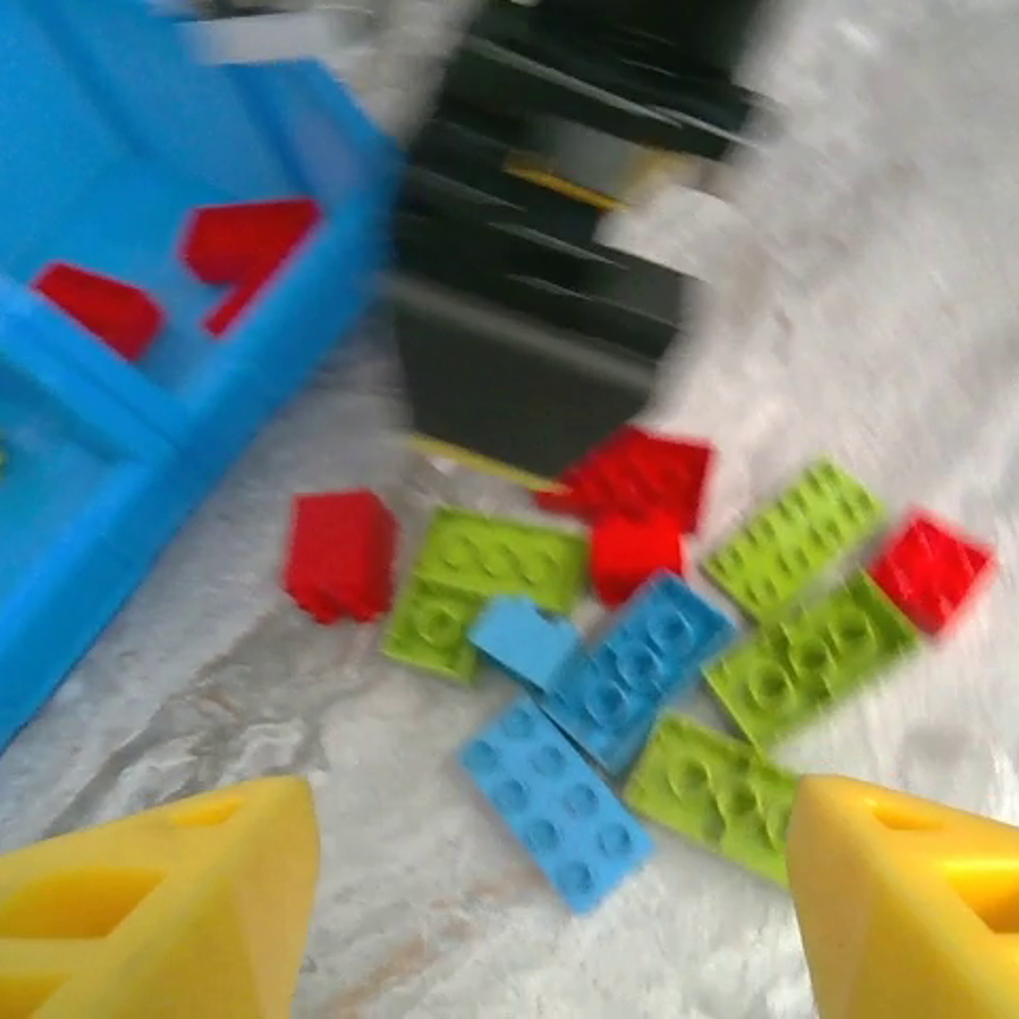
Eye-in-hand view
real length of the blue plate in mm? About 64 mm.
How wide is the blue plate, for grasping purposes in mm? About 32 mm.
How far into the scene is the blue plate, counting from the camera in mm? About 262 mm.
